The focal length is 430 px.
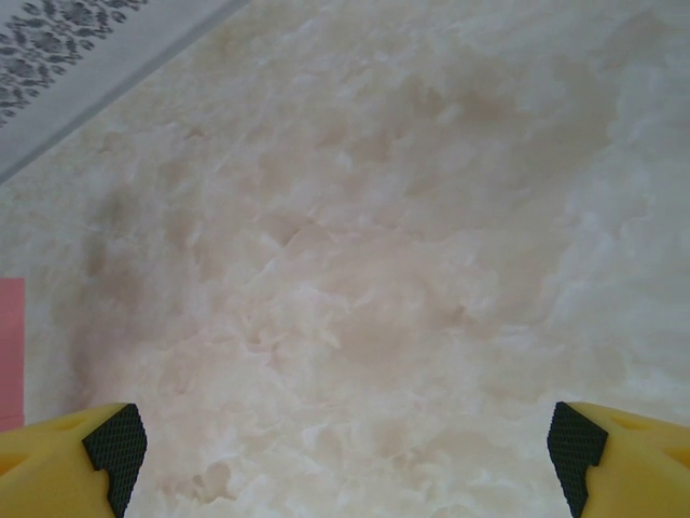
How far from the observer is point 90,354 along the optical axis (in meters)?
0.43

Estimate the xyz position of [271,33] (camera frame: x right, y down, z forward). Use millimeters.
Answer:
(-68, -210, 385)

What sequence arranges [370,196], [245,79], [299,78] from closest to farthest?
[370,196]
[299,78]
[245,79]

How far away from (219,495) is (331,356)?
0.452 feet

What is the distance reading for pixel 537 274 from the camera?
230mm

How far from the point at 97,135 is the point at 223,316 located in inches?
13.08

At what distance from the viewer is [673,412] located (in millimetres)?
189

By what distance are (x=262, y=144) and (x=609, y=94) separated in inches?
9.94

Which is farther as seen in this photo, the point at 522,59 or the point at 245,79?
the point at 245,79

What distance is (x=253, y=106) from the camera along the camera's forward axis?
1.237ft

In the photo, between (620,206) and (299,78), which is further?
(299,78)

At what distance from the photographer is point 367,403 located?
10.44 inches

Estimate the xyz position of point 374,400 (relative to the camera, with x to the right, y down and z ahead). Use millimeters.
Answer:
(18, 85, 263)

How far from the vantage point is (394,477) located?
0.25 metres

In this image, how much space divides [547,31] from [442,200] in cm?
11.9

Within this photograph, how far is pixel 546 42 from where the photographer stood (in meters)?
0.25

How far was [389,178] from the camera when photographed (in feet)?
0.95

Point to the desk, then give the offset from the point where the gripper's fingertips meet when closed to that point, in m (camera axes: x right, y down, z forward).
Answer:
(356,237), offset (0.007, -0.053, 0.201)
